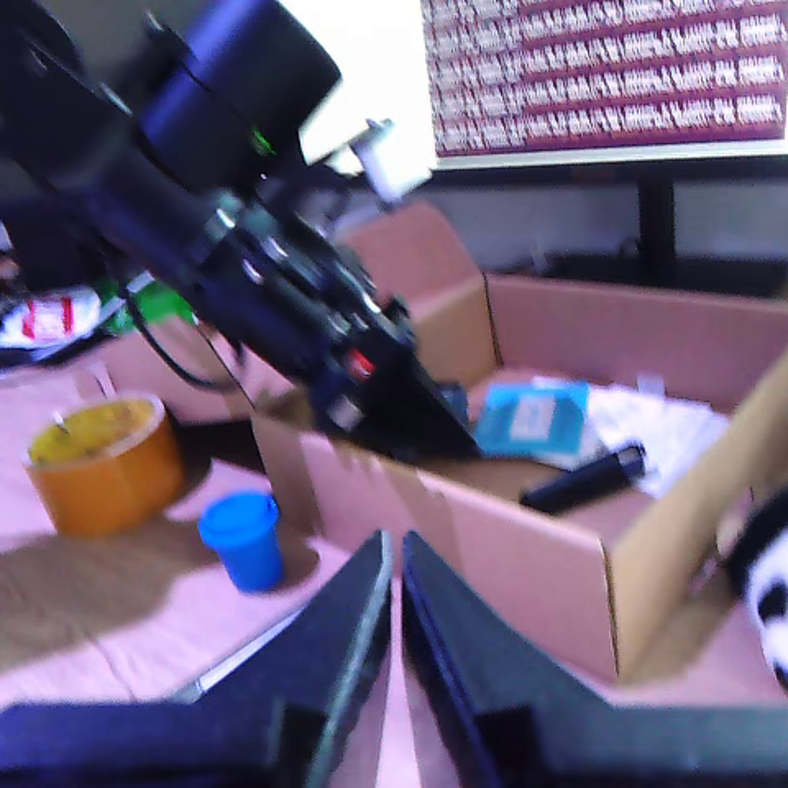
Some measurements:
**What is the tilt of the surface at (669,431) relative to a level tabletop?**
1 deg.

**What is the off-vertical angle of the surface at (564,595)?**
1 deg.

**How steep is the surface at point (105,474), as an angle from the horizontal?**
88 deg.

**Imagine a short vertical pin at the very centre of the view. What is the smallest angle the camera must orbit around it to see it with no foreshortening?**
28 deg.

